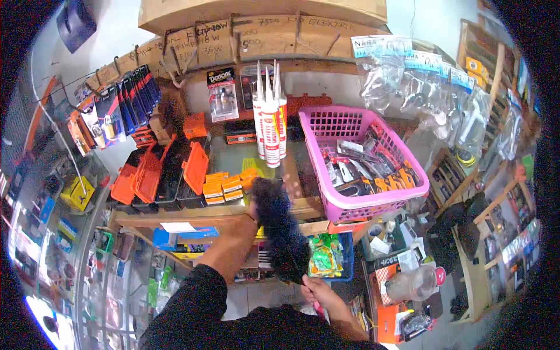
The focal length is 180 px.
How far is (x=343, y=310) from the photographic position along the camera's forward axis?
340 mm

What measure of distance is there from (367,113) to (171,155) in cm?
73.3

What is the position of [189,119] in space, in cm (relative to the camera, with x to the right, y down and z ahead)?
(-31.7, -22.2, 60.2)

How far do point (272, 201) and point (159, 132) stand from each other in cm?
49.6

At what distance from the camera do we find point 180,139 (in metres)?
0.573

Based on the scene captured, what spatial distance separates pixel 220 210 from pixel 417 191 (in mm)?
554

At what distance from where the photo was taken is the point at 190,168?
0.420 m

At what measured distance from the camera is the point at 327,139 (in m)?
0.656

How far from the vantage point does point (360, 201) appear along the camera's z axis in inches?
13.63

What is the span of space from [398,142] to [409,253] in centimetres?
60.0

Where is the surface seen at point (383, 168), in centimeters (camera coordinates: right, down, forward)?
(34.7, -2.9, 48.8)

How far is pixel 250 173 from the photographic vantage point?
0.530 metres

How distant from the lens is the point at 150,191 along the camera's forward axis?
44.0 cm

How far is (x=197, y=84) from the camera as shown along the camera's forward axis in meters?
0.850

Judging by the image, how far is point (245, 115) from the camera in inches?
24.63

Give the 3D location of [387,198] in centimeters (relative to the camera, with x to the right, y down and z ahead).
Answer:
(25.3, 4.5, 33.8)
